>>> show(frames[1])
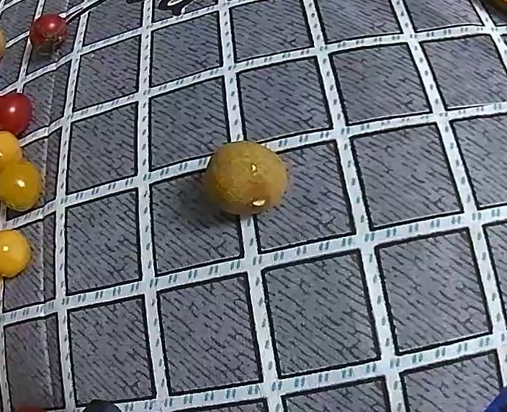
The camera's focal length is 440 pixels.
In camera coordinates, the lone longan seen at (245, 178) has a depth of 14.2 cm.
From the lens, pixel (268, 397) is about 13.4 cm away.
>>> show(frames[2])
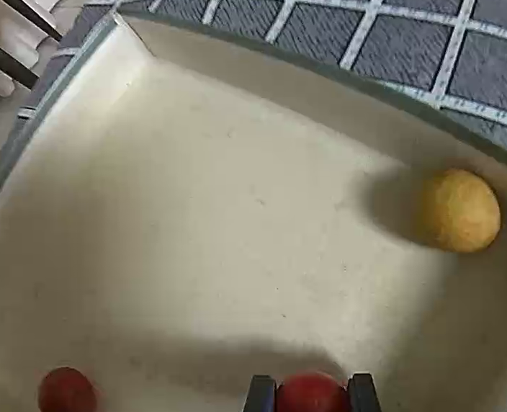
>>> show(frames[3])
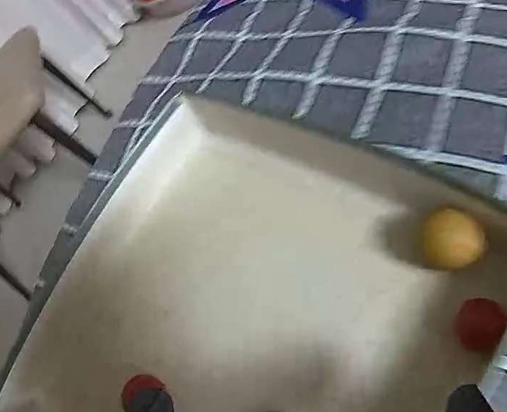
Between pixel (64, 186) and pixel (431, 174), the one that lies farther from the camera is pixel (64, 186).
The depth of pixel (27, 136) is 135.2 cm.
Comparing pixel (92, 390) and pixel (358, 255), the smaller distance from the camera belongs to pixel (358, 255).
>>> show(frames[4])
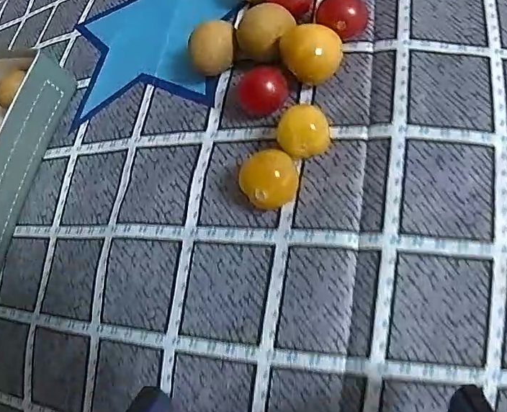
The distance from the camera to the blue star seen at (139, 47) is 22.5 cm.
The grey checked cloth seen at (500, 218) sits 13.6 cm from the camera.
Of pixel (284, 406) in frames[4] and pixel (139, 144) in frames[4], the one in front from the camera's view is pixel (284, 406) in frames[4].
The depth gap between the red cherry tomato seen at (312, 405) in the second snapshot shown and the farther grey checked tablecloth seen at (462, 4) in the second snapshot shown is 6.1 cm.
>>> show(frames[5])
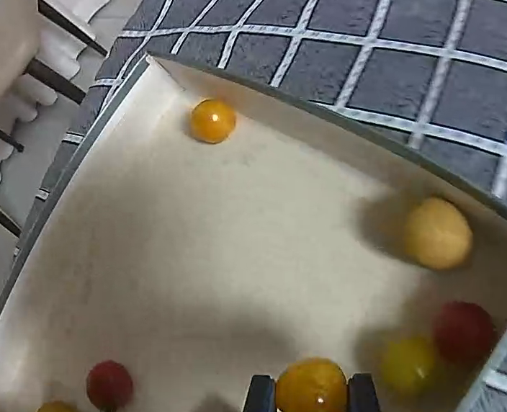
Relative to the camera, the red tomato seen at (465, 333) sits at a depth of 12.4 cm.
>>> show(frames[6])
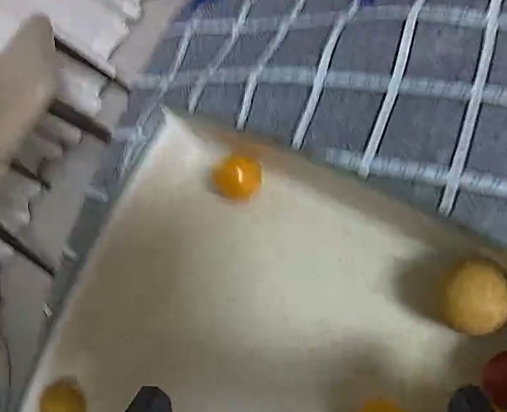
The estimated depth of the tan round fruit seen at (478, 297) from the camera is 12.1 cm.
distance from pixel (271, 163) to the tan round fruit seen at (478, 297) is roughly 10.7 cm
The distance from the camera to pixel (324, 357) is 16.2 cm.
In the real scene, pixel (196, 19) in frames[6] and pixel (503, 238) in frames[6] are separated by 24.9 cm, point to point.
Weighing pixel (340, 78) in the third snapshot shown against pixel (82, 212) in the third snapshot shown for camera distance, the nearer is pixel (340, 78) in the third snapshot shown.
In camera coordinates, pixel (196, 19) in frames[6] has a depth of 29.7 cm.
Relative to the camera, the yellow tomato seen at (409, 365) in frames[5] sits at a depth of 12.8 cm.
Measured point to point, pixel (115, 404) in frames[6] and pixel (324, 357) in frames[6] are 12.1 cm apart.
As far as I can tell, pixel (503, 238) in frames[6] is 14.3 cm from the camera.
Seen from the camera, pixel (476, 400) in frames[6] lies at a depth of 8.5 cm.
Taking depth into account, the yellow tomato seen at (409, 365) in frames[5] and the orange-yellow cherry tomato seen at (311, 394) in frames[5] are 4.1 cm apart.
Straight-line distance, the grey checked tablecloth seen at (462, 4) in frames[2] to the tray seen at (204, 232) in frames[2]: 14.6 cm.
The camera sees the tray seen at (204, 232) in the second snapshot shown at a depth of 16.3 cm.
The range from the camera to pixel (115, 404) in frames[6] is 21.0 cm.
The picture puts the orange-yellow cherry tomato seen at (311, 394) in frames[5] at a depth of 10.7 cm.
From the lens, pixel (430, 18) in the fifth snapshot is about 19.2 cm away.
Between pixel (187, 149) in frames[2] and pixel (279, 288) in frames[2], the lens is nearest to pixel (279, 288) in frames[2].
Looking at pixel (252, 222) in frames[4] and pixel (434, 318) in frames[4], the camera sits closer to pixel (434, 318) in frames[4].
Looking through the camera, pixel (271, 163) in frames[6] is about 19.7 cm away.
